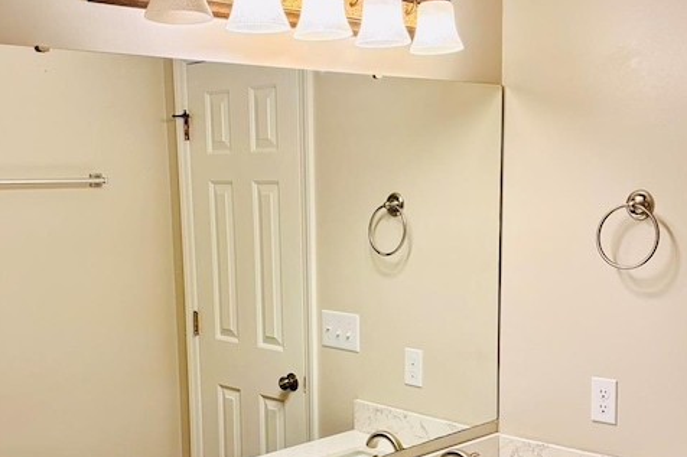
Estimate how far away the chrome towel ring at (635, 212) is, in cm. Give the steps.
Edge pixels: (633, 191), (633, 272)
Physical span ≈ 19.8 cm
Span in the image = 272 − 191 = 81 px
Focal length ≈ 960 px
Distance from the camera = focal length × physical span / span in the image = 960 × 19.8 / 81 = 234.7 cm
